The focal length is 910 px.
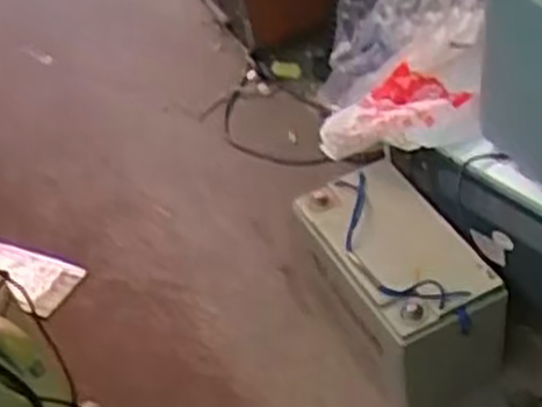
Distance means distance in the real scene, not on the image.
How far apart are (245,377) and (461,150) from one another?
19.34 inches

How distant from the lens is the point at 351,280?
126.5 cm

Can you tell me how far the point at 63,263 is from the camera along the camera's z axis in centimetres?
173.1

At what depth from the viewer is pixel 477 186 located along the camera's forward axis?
137.7 centimetres

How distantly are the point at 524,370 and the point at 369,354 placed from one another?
24.7 centimetres

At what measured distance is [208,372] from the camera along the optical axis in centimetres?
147.1

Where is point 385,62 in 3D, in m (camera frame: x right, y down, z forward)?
(0.210, -0.254, 1.662)

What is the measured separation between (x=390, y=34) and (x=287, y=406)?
2.393 feet

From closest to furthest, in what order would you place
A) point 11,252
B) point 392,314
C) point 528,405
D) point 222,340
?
point 392,314 < point 528,405 < point 222,340 < point 11,252

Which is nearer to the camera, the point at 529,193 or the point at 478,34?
the point at 529,193

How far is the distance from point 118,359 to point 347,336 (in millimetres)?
365

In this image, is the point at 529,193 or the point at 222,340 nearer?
the point at 529,193

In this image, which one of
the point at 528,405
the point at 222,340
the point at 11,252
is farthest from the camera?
the point at 11,252

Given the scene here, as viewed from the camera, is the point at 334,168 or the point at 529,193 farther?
the point at 334,168

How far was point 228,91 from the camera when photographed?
214.2 centimetres

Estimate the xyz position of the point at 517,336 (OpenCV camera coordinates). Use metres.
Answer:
(0.385, 0.207, 1.384)

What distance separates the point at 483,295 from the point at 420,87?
0.436 meters

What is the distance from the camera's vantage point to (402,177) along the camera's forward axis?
4.770 ft

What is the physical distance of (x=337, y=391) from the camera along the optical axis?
1405 mm

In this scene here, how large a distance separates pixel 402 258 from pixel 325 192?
0.526ft

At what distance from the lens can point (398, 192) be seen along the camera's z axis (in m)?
1.449

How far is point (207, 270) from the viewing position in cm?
168.8

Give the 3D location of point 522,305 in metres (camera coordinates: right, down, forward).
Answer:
(0.392, 0.157, 1.378)
